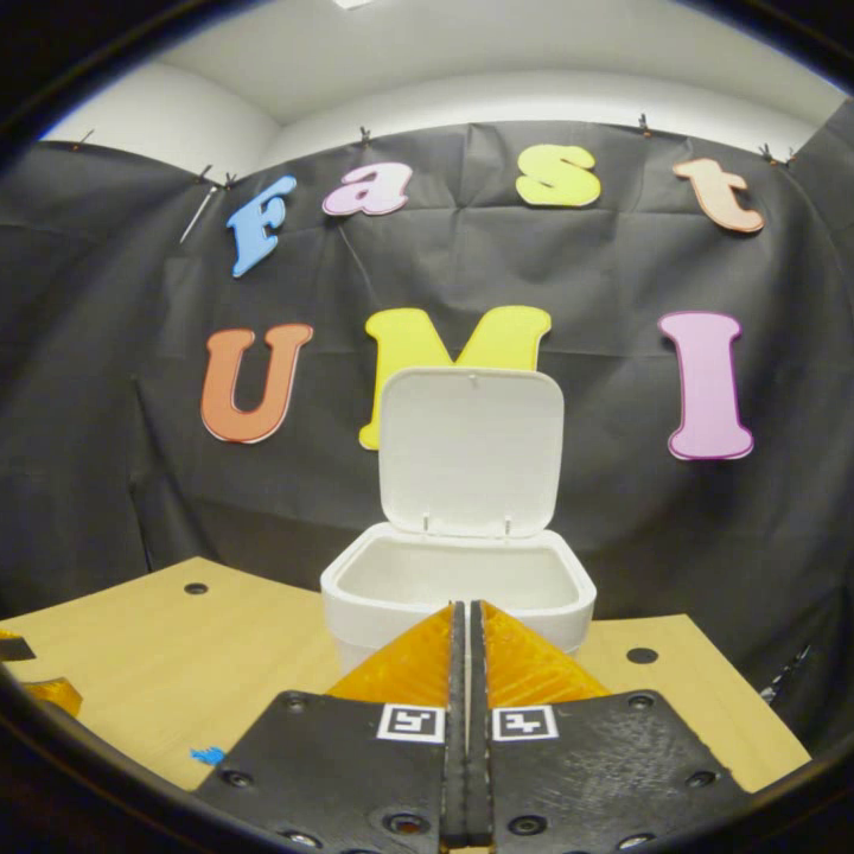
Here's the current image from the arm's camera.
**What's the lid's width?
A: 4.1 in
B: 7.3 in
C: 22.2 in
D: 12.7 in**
B

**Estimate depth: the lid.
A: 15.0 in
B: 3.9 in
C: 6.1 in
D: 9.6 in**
A

